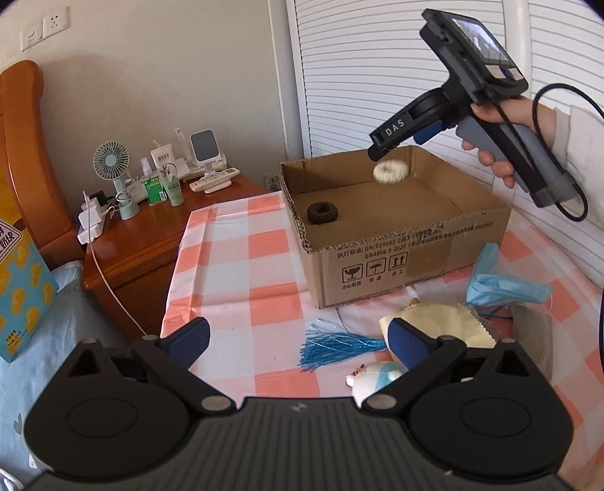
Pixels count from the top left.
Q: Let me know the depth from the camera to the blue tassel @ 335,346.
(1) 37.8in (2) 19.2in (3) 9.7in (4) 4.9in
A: (3) 9.7in
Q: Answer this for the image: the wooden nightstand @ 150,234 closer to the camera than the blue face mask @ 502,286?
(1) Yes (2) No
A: (2) No
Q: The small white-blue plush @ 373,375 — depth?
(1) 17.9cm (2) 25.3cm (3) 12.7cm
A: (1) 17.9cm
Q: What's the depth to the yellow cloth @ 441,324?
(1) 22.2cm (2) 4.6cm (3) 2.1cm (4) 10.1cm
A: (1) 22.2cm
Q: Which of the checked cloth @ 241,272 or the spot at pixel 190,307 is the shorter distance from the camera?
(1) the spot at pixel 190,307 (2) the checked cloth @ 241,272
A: (1) the spot at pixel 190,307
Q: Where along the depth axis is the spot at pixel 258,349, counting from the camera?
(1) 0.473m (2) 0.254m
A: (2) 0.254m
